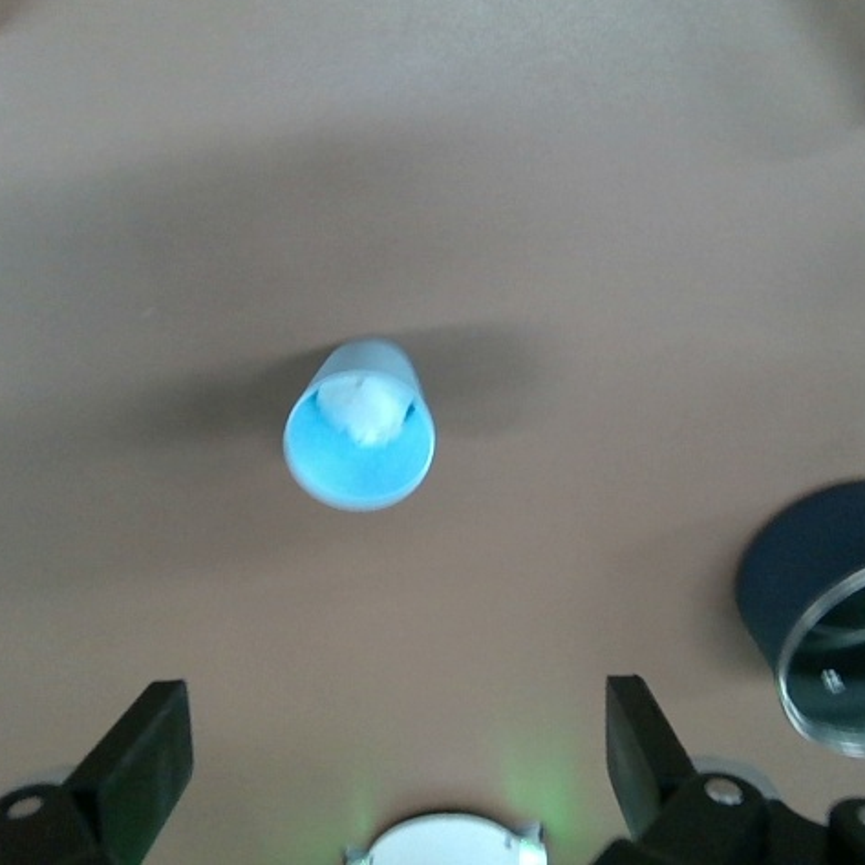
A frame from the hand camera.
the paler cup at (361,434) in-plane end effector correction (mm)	left: 38, up: 26
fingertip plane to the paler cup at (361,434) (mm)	266
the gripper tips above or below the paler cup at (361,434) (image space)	below
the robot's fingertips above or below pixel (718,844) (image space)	above
